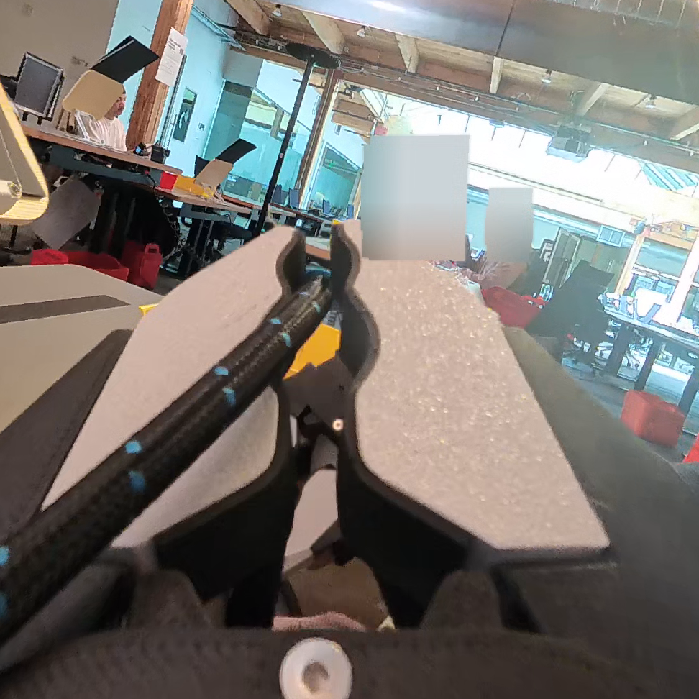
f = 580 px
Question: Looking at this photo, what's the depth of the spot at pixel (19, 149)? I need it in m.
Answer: 0.471 m

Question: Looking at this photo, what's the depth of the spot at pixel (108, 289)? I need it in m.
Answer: 0.914 m

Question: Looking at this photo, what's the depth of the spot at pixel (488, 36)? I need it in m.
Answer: 4.129 m

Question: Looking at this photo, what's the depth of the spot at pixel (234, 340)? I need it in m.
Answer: 0.091 m

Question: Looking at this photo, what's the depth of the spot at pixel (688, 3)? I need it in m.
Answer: 3.356 m

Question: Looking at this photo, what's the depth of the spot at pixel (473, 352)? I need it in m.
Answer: 0.091 m

